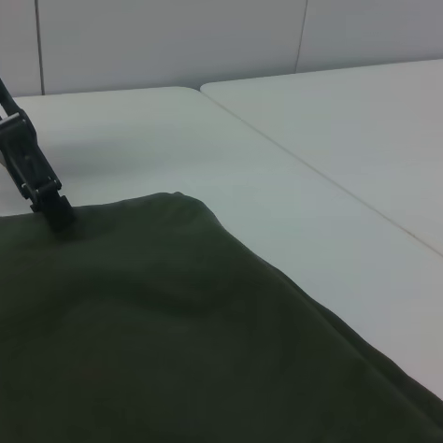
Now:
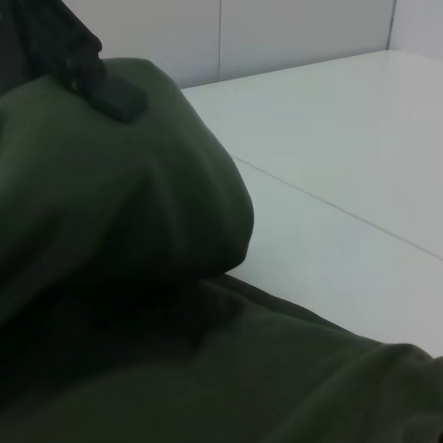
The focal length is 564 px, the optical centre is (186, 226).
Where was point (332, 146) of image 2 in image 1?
[416, 163]
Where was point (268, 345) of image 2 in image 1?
[330, 411]
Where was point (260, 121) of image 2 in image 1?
[336, 125]
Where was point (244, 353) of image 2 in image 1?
[301, 417]
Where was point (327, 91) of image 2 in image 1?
[414, 96]
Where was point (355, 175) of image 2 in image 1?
[441, 202]
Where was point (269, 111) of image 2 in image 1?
[348, 114]
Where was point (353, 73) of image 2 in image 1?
out of view
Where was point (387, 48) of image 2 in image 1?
out of view
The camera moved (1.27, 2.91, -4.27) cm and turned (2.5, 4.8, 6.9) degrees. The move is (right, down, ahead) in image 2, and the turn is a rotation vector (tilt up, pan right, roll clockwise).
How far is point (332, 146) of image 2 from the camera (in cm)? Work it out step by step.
Match in image 1: (416, 163)
Lens distortion: small
With the camera's turn undone = (416, 163) rotated by (-2.5, -4.8, -6.9) degrees = (354, 166)
Shift in x = 354 - 332 = 22 px
Pixels from centre = 354 - 186 = 168 px
Depth = (focal length * move right - pixels from centre * move ahead) / shift = (564 * 1.27 - 168 * (-4.27)) / 22 = (716.28 - (-717.36)) / 22 = 1433.64 / 22 = 65.2 cm
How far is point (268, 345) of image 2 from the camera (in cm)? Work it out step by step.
Match in image 1: (330, 411)
Lens distortion: small
With the camera's turn undone = (330, 411) rotated by (-2.5, -4.8, -6.9) degrees = (305, 419)
Shift in y = 419 - 345 = 74 px
Pixels from centre = 419 - 226 = 193 px
Depth = (focal length * move down - pixels from centre * move ahead) / shift = (564 * 2.91 - 193 * (-4.27)) / 74 = (1641.24 - (-824.11)) / 74 = 2465.35 / 74 = 33.3 cm
